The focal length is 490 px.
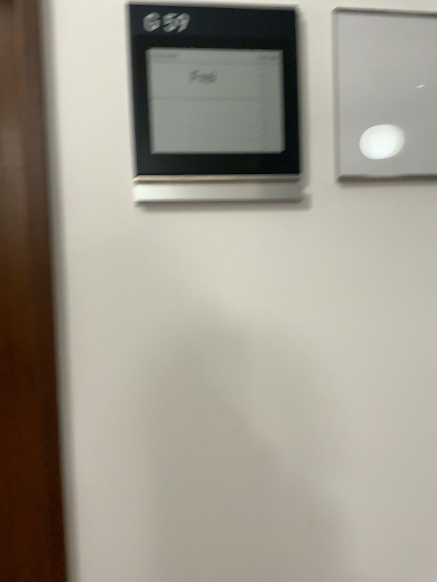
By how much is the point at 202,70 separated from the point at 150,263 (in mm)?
245

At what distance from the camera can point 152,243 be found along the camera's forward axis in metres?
0.61

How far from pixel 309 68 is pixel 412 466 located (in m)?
0.55

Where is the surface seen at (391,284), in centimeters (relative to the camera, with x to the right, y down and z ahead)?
(23, 0, 65)

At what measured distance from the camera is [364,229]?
0.64m

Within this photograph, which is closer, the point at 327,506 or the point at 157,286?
the point at 157,286

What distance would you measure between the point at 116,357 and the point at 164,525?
23 centimetres

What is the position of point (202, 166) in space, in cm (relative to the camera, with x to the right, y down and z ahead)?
(-2, -15, 60)

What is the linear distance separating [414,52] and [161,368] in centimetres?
53

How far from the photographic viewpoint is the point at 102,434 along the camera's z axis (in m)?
0.61

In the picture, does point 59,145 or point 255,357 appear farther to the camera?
point 255,357

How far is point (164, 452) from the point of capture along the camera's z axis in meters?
0.62

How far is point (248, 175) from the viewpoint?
61 cm

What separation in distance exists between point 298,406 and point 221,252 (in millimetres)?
229

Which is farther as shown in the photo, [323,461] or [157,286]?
[323,461]

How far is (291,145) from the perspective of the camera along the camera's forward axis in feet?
2.03

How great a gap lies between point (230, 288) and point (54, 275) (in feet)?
0.71

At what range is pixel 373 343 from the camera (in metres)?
0.65

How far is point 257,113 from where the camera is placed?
0.60 m

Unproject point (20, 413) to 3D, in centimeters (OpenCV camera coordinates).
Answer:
(-35, 23, 85)

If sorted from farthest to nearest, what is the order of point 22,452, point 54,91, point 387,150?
point 22,452 > point 387,150 > point 54,91

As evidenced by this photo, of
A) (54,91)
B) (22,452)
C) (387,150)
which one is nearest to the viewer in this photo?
(54,91)

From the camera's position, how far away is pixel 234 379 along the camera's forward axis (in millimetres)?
630
